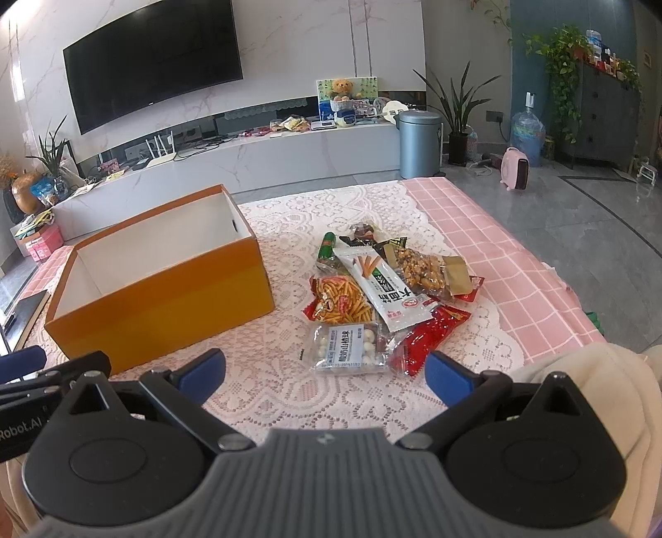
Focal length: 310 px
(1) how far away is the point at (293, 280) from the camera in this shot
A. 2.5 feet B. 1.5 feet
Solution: B. 1.5 feet
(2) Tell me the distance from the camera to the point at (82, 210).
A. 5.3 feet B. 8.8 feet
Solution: A. 5.3 feet
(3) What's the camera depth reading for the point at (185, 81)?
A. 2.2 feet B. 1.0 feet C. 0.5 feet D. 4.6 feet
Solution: D. 4.6 feet
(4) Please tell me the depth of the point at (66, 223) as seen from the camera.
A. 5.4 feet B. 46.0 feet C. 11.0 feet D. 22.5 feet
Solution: A. 5.4 feet
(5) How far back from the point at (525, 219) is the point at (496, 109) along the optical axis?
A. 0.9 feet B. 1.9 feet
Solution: B. 1.9 feet
